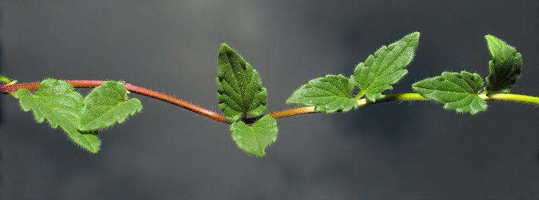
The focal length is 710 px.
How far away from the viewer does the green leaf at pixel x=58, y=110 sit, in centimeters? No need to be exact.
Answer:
15 centimeters
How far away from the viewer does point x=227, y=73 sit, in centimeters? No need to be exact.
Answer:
15 centimeters
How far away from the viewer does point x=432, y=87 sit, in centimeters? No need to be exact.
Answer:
16 centimeters
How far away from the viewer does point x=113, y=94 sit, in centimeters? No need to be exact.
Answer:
15 centimeters
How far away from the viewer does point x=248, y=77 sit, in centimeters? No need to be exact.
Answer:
15 centimeters
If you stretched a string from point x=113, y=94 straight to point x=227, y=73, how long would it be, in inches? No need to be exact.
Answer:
1 inch
